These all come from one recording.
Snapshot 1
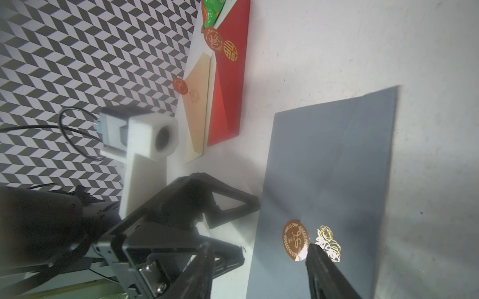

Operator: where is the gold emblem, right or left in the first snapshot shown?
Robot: right
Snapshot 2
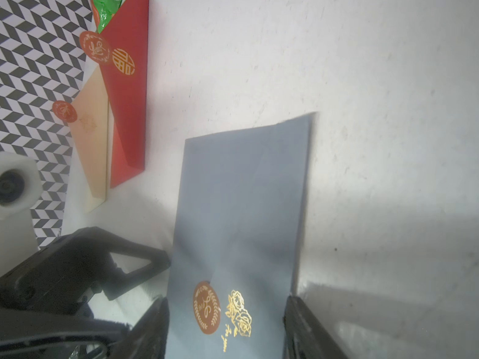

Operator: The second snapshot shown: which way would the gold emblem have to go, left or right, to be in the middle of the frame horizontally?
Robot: right
